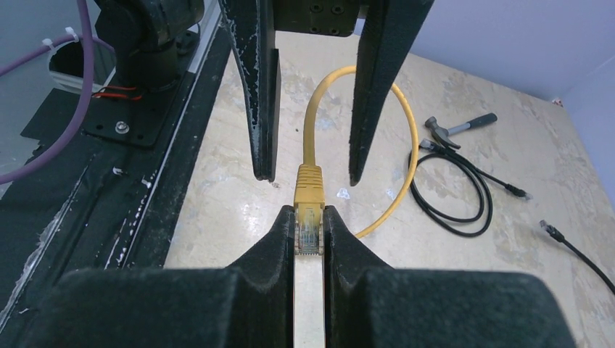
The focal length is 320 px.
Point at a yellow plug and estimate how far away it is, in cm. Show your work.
Pixel: (308, 188)
Opposite edges: (294, 209), (323, 209)
Apparent size = 323 - 294 = 29 px
Physical size ≈ 1.2 cm
Depth = focal length × physical size / apparent size = 320 × 1.2 / 29 = 13.2 cm
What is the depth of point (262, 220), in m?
0.346
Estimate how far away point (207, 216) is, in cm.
33.0
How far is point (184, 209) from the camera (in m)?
0.326
